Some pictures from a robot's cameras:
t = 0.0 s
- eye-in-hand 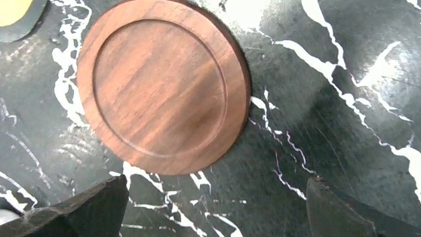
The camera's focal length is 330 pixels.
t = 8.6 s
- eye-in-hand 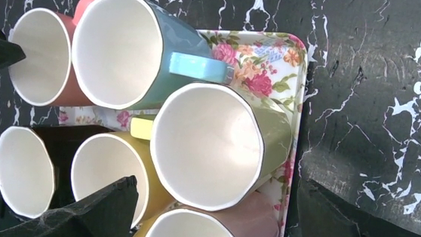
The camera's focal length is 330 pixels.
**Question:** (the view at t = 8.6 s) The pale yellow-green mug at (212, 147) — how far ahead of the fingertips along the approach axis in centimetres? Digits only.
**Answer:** 7.3

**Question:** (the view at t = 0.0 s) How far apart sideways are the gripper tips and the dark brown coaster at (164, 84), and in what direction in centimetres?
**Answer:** 2.5 left

